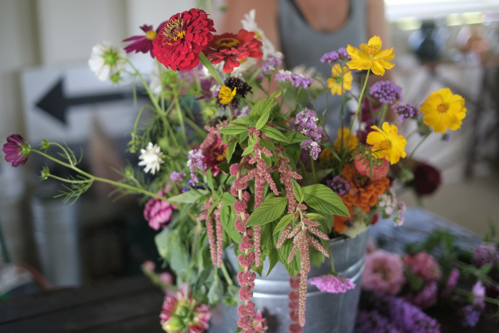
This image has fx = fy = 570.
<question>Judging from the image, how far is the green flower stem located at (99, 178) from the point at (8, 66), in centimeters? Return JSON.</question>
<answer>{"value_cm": 150.9}</answer>
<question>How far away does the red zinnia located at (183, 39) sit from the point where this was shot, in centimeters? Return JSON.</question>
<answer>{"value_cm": 79.8}</answer>
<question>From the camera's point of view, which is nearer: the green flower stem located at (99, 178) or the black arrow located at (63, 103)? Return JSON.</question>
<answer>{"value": "green flower stem"}</answer>
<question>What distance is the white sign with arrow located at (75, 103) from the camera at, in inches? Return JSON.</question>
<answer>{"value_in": 86.3}</answer>
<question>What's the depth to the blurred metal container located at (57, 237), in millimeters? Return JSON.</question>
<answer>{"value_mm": 2043}</answer>
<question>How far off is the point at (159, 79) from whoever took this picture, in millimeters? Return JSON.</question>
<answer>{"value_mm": 958}</answer>
